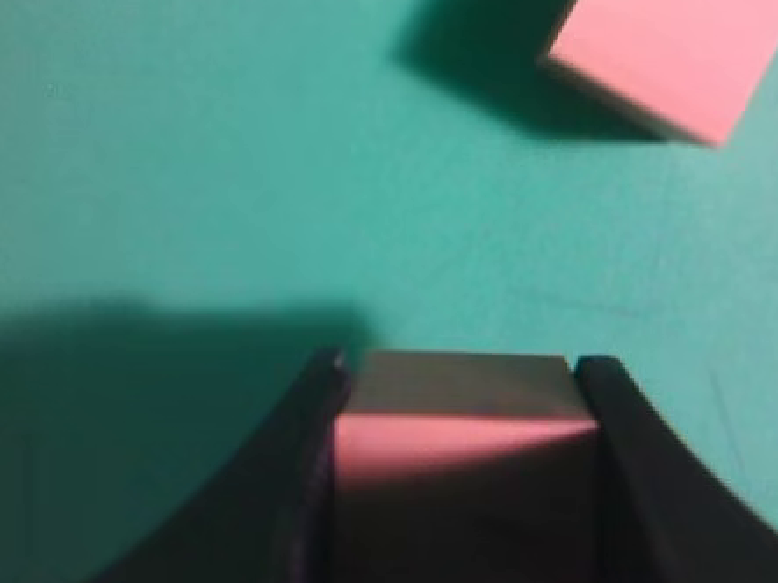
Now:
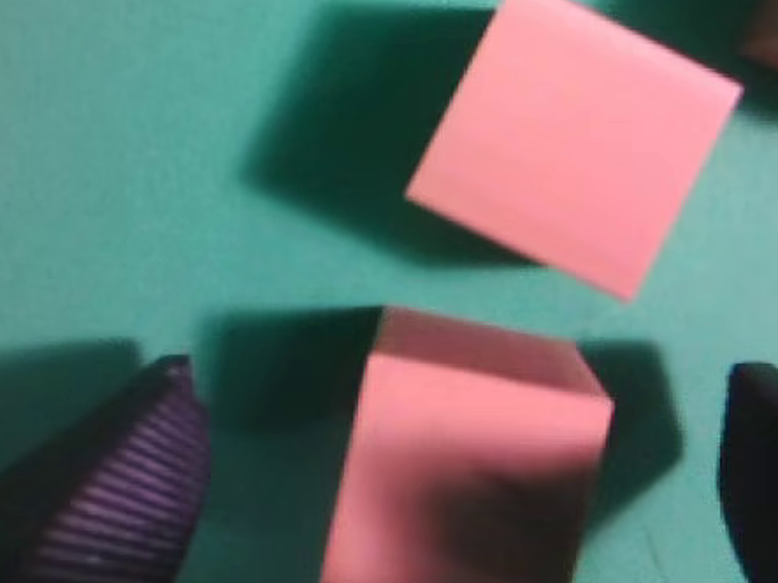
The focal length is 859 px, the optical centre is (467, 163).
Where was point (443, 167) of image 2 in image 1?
[577, 33]
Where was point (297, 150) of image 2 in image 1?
[439, 34]
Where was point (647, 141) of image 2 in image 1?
[741, 16]
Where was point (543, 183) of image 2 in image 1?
[657, 47]
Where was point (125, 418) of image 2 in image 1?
on the gripper
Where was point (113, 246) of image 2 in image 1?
[289, 107]
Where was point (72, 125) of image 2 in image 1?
[261, 7]
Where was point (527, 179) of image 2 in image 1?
[645, 44]
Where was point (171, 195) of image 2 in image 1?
[337, 68]
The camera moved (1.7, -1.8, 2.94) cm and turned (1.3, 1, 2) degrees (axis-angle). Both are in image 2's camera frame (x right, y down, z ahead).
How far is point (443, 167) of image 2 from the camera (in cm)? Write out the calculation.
Match in image 1: (577, 33)
Lens distortion: small
Corrected for the turn = (577, 33) rotated by (-1.3, -1, -2) degrees = (557, 50)
Parallax in y = 50 - 167 = -117 px
Pixels from centre = 50 - 163 = -113 px
Depth = (focal length * move down - pixels from centre * move ahead) / parallax = (859 * (-1.8) - (-113) * 2.94) / (-117) = (-1546.2 - (-332.22)) / (-117) = -1213.98 / (-117) = 10.4 cm
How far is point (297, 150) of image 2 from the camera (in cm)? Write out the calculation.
Match in image 1: (439, 34)
Lens distortion: small
Corrected for the turn = (439, 34) rotated by (-1.3, -1, -2) degrees = (420, 55)
Parallax in x = 420 - 297 = 123 px
Pixels from centre = 420 - 467 = -47 px
Depth = (focal length * move right - pixels from centre * move ahead) / parallax = (859 * 1.7 - (-47) * 2.94) / 123 = (1460.3 - (-138.18)) / 123 = 1598.48 / 123 = 13.0 cm
